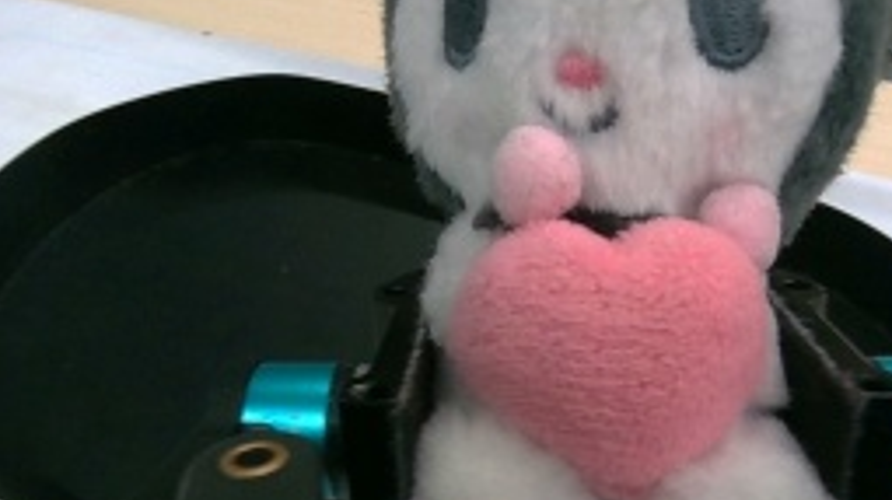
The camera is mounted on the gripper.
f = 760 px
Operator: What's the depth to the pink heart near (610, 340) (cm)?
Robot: ~6.9 cm
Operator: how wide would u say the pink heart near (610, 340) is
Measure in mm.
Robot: ~29 mm
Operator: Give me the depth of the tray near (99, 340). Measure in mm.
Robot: ~230 mm
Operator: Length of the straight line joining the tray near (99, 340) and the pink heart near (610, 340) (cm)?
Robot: ~21.0 cm
